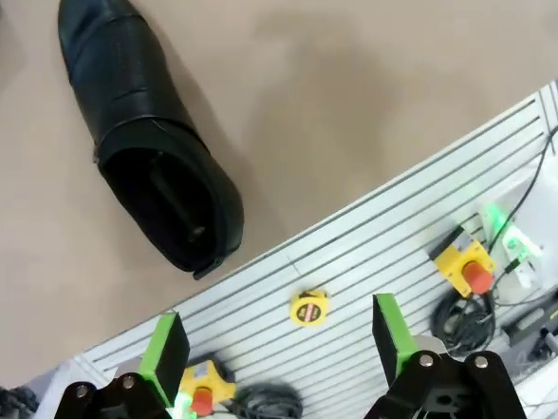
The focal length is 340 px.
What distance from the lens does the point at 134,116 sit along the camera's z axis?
20.0 centimetres

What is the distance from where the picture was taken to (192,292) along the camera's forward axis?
360 mm

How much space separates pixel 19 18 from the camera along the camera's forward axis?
0.23 m

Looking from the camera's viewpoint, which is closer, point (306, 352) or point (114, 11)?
point (114, 11)

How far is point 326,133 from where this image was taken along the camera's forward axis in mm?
302

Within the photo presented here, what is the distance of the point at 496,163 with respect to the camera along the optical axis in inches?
18.18

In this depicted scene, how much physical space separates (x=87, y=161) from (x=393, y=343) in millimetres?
307

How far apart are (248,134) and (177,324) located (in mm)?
199

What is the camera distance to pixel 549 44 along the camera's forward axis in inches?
10.55

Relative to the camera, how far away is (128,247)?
13.18 inches

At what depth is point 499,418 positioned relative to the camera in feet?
0.21

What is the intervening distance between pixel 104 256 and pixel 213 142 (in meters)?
0.17

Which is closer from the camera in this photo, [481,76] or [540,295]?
[481,76]

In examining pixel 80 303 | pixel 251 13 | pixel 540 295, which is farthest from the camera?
pixel 540 295

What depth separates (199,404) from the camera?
505mm

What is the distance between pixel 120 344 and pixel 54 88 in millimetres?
484

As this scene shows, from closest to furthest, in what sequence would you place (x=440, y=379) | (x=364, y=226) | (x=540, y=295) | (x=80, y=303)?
(x=440, y=379)
(x=80, y=303)
(x=364, y=226)
(x=540, y=295)

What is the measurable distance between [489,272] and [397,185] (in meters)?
0.19

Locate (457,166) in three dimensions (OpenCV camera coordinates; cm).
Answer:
(26.5, -6.4, 46.2)

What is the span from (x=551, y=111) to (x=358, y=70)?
0.41 m

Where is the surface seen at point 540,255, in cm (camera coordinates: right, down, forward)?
(40.5, 6.9, 42.2)

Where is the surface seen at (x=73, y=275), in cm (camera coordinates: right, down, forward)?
(-23.7, 7.5, 34.4)

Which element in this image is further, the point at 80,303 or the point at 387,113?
the point at 80,303
